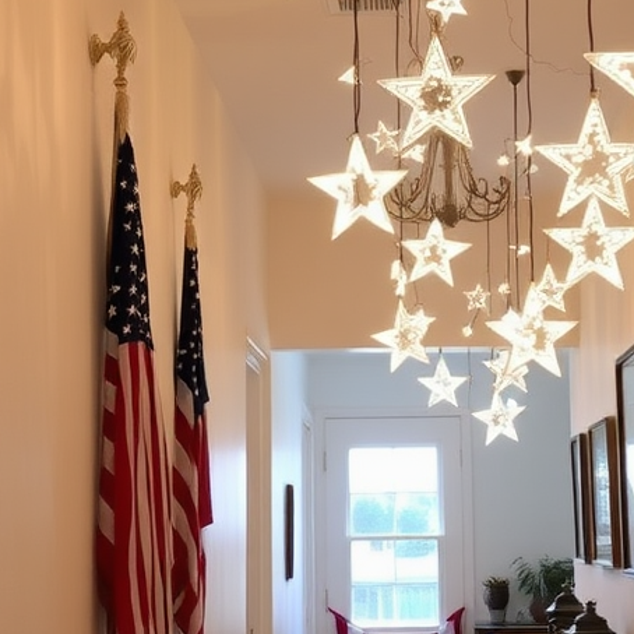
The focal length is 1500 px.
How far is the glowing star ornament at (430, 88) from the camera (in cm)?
270.3
